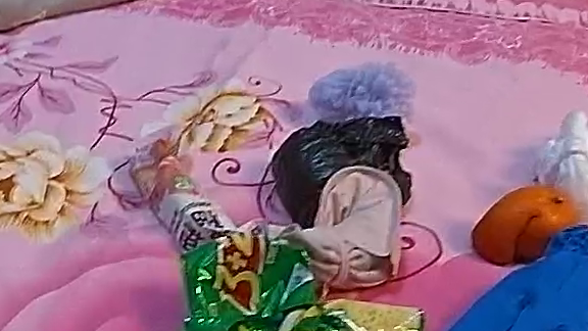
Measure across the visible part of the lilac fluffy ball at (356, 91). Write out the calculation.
Real size ~ 7.2 cm
Edges: (308, 95), (412, 88)
Size in the image = sqrt((412 - 308)**2 + (95 - 88)**2) = 104 px
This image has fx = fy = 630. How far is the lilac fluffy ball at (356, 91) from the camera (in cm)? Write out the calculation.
Distance = focal length * real size / size in the image = 630 * 7.2 / 104 = 43.6 cm
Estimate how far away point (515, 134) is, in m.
0.461
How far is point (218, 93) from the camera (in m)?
0.469
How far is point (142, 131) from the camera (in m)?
0.427
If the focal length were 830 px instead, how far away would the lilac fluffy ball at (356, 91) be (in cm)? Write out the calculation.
Distance = focal length * real size / size in the image = 830 * 7.2 / 104 = 57.5 cm
